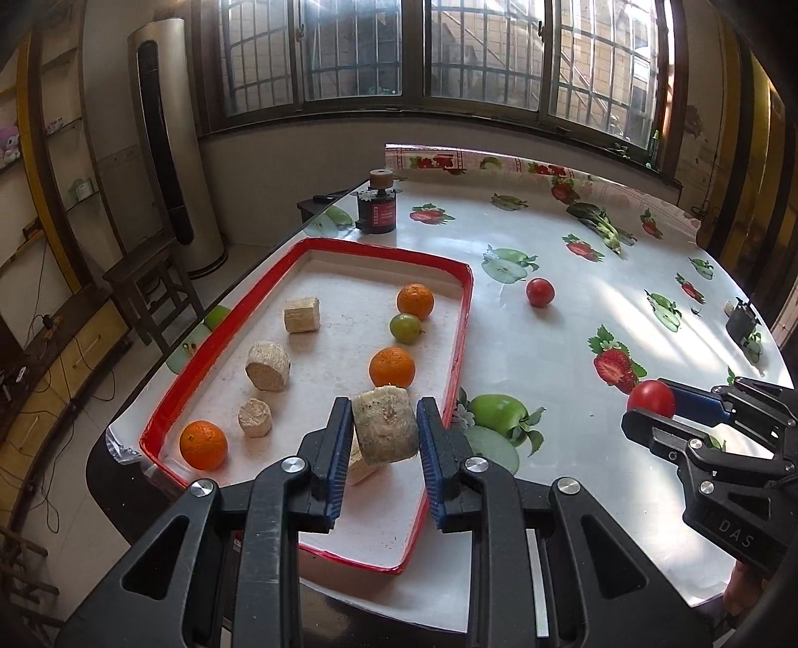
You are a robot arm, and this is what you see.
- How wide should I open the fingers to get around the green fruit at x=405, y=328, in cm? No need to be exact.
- 3 centimeters
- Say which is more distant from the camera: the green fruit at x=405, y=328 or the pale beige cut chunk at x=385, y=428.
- the green fruit
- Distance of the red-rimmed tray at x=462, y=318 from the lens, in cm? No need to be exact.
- 28 centimeters
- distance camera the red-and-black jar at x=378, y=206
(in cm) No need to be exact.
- 41 centimeters
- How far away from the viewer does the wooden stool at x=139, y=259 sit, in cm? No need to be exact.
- 107 centimeters
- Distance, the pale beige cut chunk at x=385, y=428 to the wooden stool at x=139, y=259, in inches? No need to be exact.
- 60 inches
